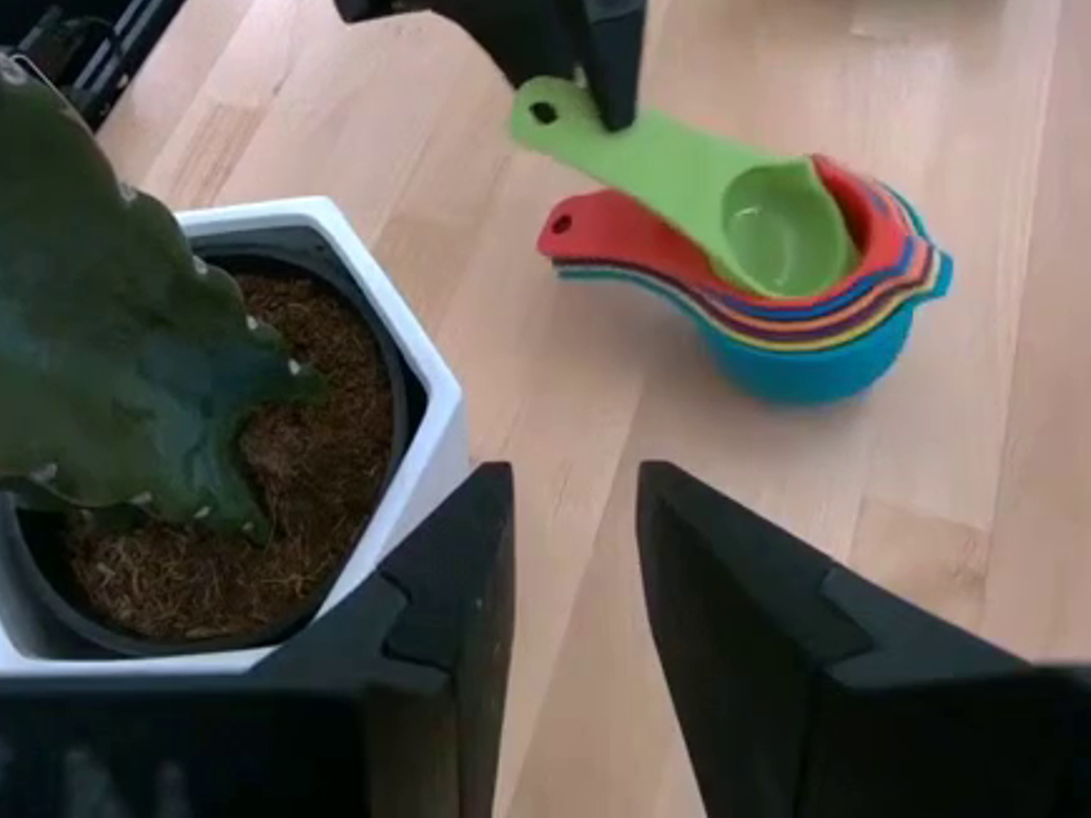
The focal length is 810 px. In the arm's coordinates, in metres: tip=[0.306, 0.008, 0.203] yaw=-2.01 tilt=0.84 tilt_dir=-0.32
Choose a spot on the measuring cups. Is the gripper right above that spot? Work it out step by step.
Measuring cups: pixel (788, 267)
Going straight down, the gripper lands at: (610, 669)
Gap right in the picture ≈ 0.070 m
Gap up in the picture ≈ 0.127 m
Picture right, in the arm's axes = (cos(yaw), sin(yaw)) = (cos(-2.01), sin(-2.01)) = (-0.425, -0.905)
Picture up, in the arm's axes = (-sin(yaw), cos(yaw)) = (0.905, -0.425)
Move = gap right · picture right + gap up · picture up = 0.070 · (-0.425, -0.905) + 0.127 · (0.905, -0.425) = (0.085, -0.117) m
Goal = tip + move = (0.306, 0.008) + (0.085, -0.117) = (0.391, -0.109) m
Distance to move = √(0.085² + (-0.117)²) = 0.145 m
Lined up (within 0.02 m)? 0.145 ≥ 0.02, so no
